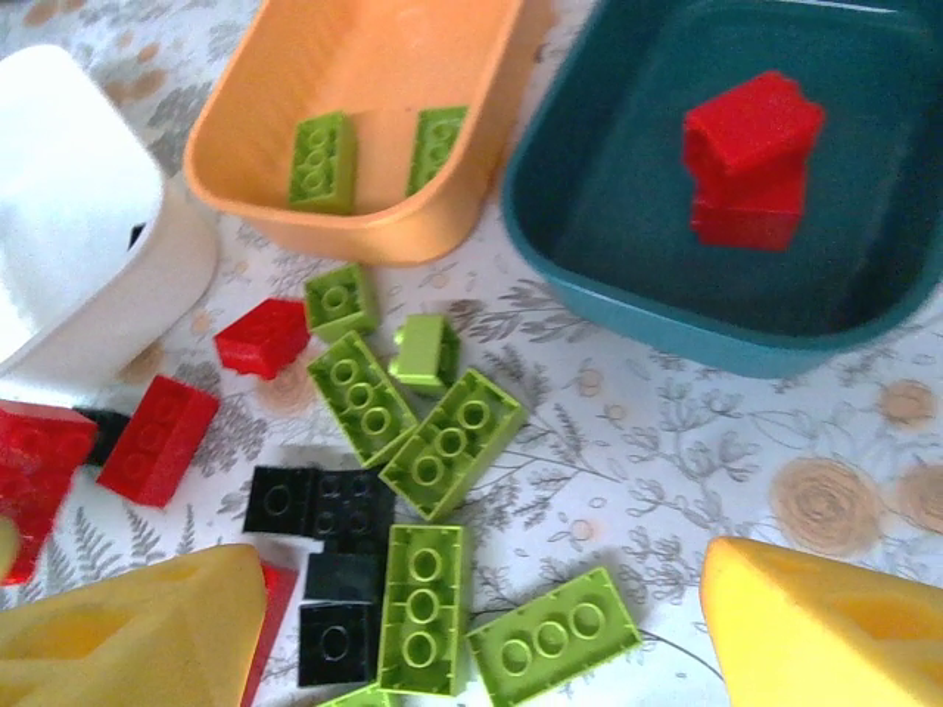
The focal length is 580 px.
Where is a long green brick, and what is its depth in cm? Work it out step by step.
Position in the image: (476, 420)
Opposite edges: (425, 421), (483, 470)
Size in pixels = √((483 − 425)² + (470 − 421)²) = 76 px
True size ≈ 3.5 cm
Depth = focal length × true size / size in pixels = 580 × 3.5 / 76 = 26.7 cm
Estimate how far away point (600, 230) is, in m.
0.296
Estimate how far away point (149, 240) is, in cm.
29.3
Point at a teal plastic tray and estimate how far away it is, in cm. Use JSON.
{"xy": [597, 184], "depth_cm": 30.5}
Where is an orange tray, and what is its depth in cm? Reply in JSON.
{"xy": [374, 59], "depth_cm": 38.9}
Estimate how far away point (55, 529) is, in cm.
31.8
